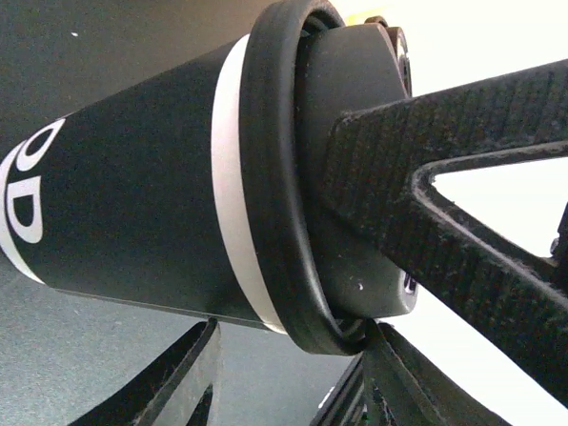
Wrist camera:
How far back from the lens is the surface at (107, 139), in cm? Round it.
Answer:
9 centimeters
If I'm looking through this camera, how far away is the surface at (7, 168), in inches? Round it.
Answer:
5 inches
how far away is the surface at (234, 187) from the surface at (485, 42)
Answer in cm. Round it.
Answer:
63 centimeters
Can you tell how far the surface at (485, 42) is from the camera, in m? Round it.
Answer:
0.55 meters
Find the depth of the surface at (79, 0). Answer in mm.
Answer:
153 millimeters
